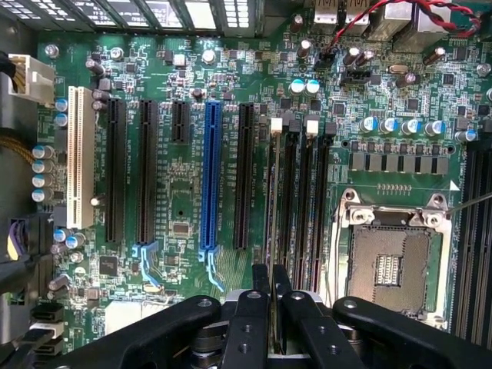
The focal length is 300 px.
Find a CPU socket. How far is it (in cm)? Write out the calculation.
Location: (393, 263)
Opposite edges: (329, 254), (449, 260)
Size in the image = √((449 − 329)² + (260 − 254)²) = 120 px
Physical size ≈ 7.7 cm
Depth = focal length × physical size / size in the image = 300 × 7.7 / 120 = 19.2 cm
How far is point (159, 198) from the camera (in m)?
0.196
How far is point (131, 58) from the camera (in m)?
0.191
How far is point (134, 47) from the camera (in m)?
0.190
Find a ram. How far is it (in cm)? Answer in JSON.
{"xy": [274, 199], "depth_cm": 18.8}
